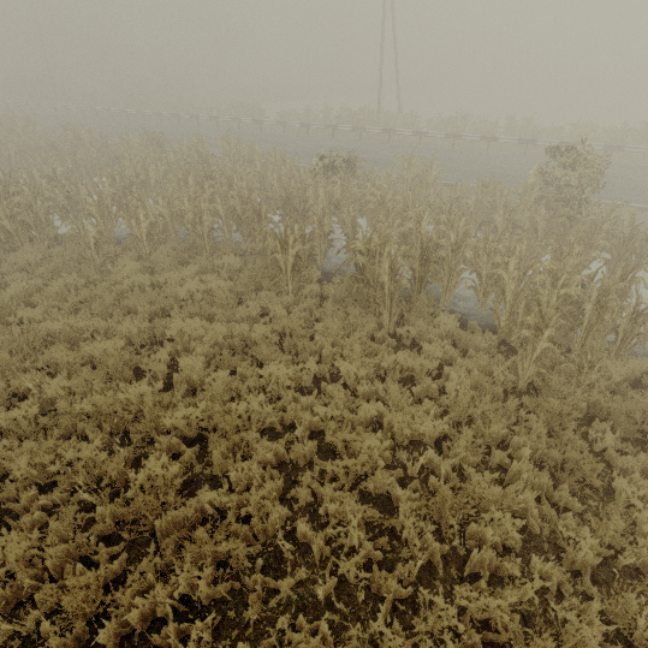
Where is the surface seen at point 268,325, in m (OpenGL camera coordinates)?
(-1.13, -0.01, -8.15)

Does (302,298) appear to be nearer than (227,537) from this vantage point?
No

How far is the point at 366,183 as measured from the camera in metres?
12.1

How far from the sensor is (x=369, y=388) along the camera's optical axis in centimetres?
646

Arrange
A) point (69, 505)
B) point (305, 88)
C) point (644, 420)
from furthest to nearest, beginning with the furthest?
point (305, 88) → point (644, 420) → point (69, 505)

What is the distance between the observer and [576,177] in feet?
35.1

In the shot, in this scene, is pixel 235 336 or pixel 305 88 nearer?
pixel 235 336

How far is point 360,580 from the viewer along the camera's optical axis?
4384 millimetres

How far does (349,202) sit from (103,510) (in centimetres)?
945

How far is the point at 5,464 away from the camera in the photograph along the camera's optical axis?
543 cm

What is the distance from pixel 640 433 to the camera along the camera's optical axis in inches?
226

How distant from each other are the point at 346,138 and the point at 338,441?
24.1m

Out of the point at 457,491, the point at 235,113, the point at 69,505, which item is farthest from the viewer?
the point at 235,113

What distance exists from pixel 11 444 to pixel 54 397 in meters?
1.07

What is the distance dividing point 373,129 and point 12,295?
2117 cm

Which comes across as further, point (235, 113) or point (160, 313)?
point (235, 113)

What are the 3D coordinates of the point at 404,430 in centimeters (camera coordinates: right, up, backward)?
(115, -150, -543)

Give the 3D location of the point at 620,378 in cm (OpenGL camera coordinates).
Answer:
(492, -89, -612)

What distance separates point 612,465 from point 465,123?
22552mm

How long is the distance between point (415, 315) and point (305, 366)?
2860 mm

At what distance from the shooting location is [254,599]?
4056 millimetres
